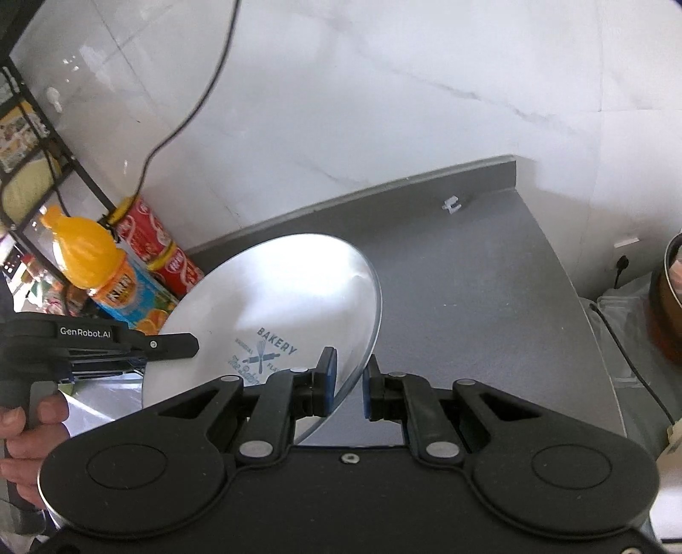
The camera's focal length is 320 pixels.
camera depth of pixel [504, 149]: 37.5 centimetres.
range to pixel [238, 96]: 31.5 centimetres.
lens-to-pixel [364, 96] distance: 32.6 centimetres.
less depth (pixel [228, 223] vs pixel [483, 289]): Pixel [483, 289].
